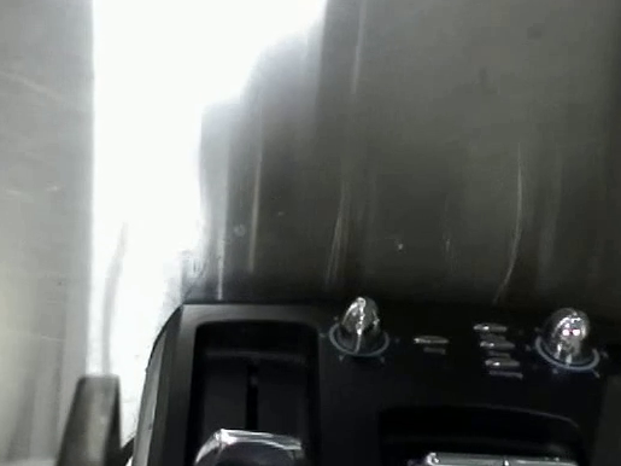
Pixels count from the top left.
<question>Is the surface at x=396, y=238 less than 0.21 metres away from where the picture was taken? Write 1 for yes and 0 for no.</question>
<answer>0</answer>
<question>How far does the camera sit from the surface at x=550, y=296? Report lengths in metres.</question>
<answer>0.448 metres.</answer>
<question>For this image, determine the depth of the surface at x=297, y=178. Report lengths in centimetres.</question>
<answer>41.2 centimetres.</answer>
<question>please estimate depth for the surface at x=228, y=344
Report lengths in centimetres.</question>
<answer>40.5 centimetres.</answer>
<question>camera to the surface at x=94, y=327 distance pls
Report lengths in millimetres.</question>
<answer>441 millimetres.</answer>
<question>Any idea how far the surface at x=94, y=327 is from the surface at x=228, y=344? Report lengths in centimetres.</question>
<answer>8.1 centimetres.</answer>
